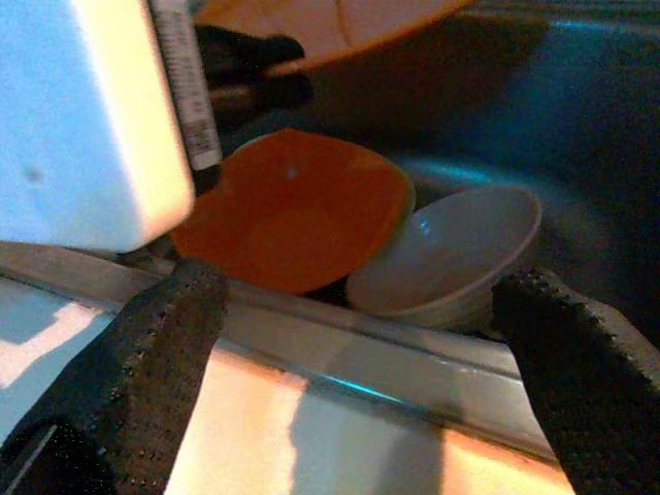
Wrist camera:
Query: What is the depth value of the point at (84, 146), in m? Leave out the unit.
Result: 0.062
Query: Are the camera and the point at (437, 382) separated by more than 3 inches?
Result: Yes.
